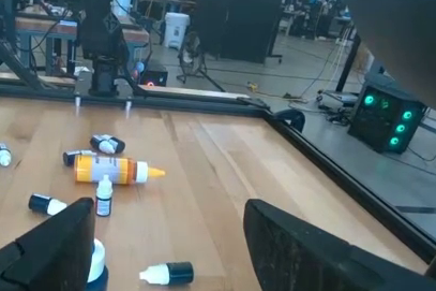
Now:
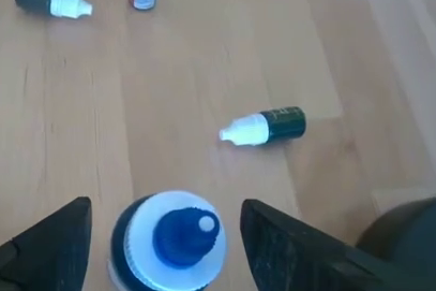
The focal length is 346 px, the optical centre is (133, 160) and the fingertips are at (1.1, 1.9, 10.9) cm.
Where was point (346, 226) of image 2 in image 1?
out of view
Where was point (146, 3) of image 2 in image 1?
[104, 211]
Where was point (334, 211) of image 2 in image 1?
out of view
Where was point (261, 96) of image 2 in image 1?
[171, 261]
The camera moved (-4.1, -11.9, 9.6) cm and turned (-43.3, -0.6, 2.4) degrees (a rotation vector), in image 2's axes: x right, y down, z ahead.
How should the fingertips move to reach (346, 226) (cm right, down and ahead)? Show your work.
Same point in image 1: out of view, so can't triangulate
Depth by eye ≈ 18.7 cm
Right of the camera ≈ 11.7 cm
Down from the camera ≈ 3.6 cm
From the fingertips = (right, down, depth) - fingertips = (11.7, 3.6, 18.7) - (1.1, 1.9, 10.9) = (10.6, 1.7, 7.8) cm
Is that point where the fingertips would close? no
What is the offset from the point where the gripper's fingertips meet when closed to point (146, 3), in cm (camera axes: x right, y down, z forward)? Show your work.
Same point in image 1: (104, 211)
Lens distortion: small
Without the rotation = (104, 211) rotated by (43.3, 0.6, -2.4) degrees = (98, -80)
Parallax in y = -80 - 3 = -83 px
Pixels from centre = -80 - 160 = -240 px
Depth = (focal length · move down - pixels from centre · move ahead) / parallax = (346 · (-11.9) - (-240) · 9.6) / (-83) = (-4117.4 - (-2304)) / (-83) = -1813.4 / (-83) = 21.8 cm
Right of the camera = (x - centre x) · depth / focal length = (146 - 133) · 21.8 / 346 = 0.8 cm
Down from the camera = (y - centre y) · depth / focal length = (3 - 160) · 21.8 / 346 = -9.9 cm
From the fingertips = (right, down, depth) - fingertips = (0.8, -9.9, 21.8) - (1.1, 1.9, 10.9) = (-0.3, -11.8, 10.9) cm
Is that point where the fingertips would close? no
